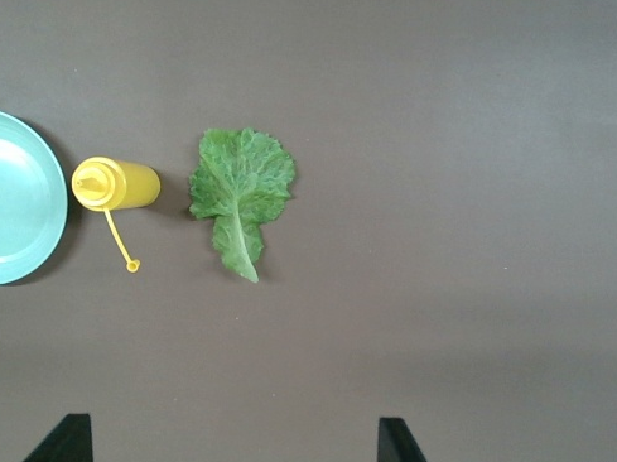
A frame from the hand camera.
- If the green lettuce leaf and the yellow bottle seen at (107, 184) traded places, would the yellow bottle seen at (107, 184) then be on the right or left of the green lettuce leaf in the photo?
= right
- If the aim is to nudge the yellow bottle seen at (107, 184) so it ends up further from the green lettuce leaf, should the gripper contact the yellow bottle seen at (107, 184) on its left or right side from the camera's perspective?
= right
